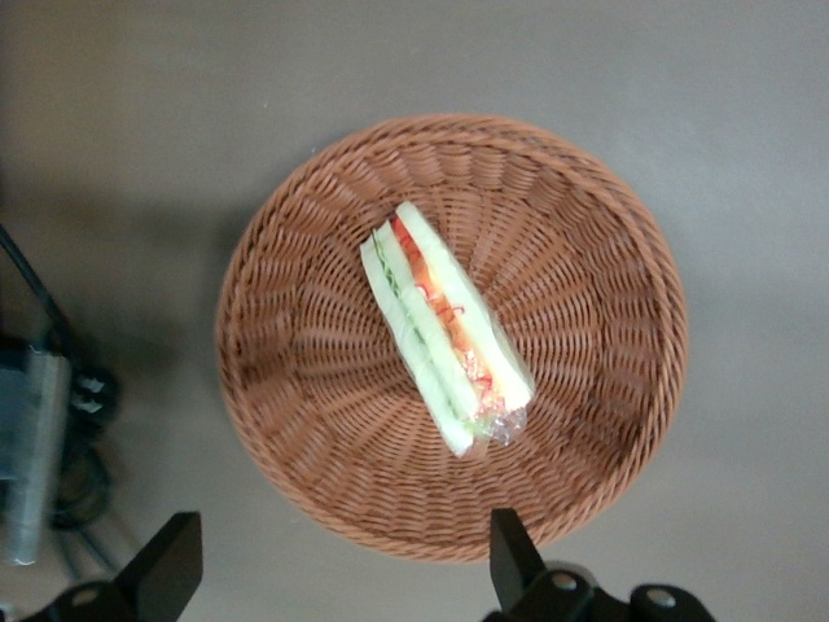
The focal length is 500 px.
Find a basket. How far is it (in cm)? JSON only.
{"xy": [299, 428], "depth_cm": 36.1}
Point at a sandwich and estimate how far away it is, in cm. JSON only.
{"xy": [443, 327], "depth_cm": 26.2}
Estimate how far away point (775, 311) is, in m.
0.353
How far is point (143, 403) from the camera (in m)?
0.391
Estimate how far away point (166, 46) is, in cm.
32.6
